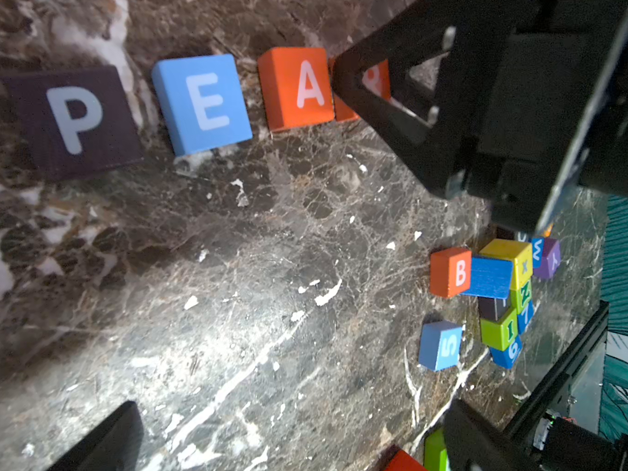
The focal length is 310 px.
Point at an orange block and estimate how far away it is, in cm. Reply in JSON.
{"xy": [294, 77], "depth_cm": 13.5}
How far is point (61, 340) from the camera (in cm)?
11.2
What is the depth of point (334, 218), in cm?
17.6
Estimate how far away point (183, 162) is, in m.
0.128
